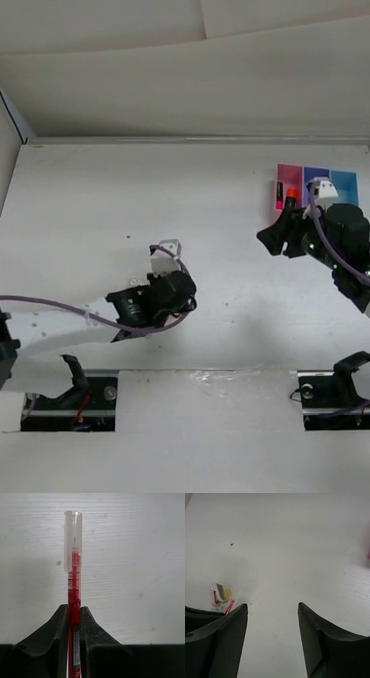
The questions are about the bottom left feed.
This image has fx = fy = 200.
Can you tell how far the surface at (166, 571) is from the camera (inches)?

10.2 inches

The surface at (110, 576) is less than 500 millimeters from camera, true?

yes

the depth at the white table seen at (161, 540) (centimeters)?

25.6 centimeters

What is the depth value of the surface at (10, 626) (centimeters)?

19.4 centimeters

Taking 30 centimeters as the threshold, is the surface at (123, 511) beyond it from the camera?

no

